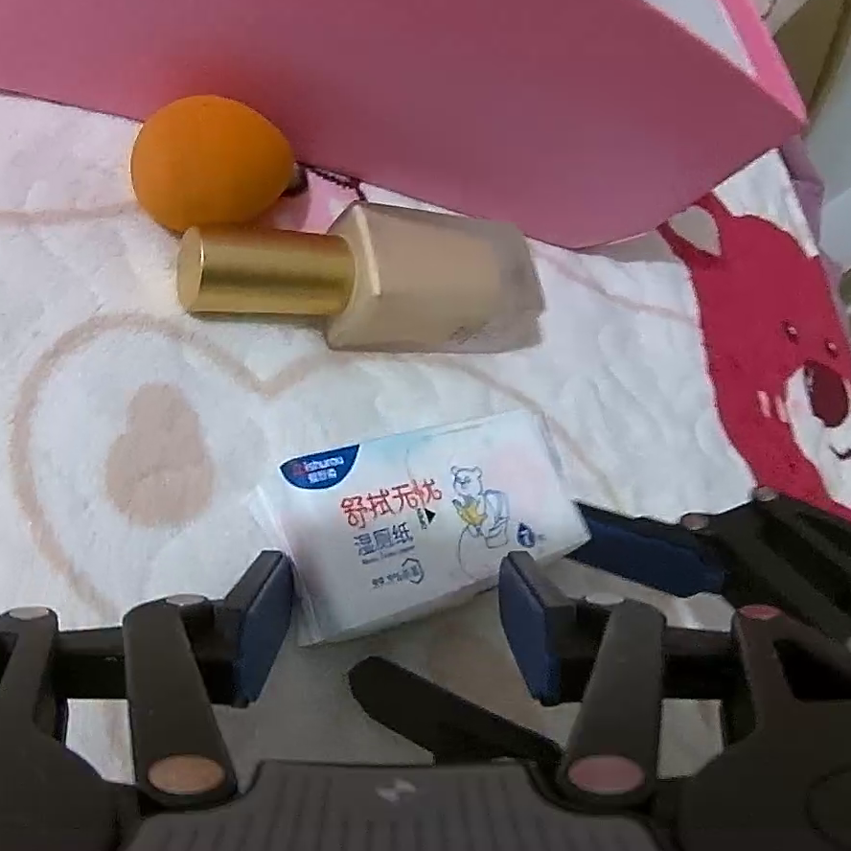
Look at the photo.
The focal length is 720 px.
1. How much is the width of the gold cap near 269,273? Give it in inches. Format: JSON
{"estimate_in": 0.9}
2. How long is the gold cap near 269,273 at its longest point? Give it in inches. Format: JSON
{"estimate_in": 1.9}
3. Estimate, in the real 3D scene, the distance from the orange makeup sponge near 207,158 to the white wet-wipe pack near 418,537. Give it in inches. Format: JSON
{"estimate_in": 4.3}
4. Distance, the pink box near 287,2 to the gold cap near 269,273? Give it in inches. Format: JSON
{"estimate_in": 2.8}
